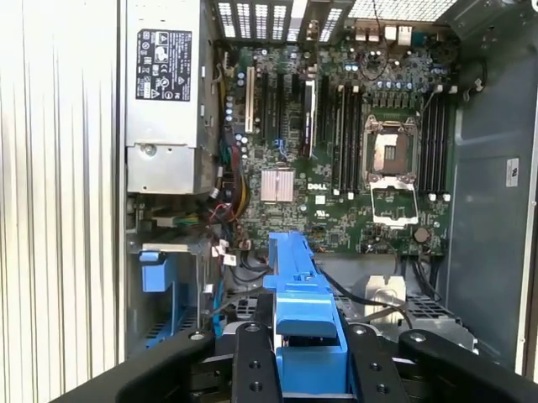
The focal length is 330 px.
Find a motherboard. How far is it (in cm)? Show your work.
Position in the image: (342, 125)
Edges: (337, 252), (341, 41)
Span in pixels = sqrt((341 - 337)^2 + (252 - 41)^2) = 211 px
Physical span: about 29.6 cm
Distance from the camera = focal length * physical span / span in pixels = 330 * 29.6 / 211 = 46.3 cm
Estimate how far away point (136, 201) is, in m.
0.34
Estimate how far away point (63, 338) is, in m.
0.51
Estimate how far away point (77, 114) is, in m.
0.49
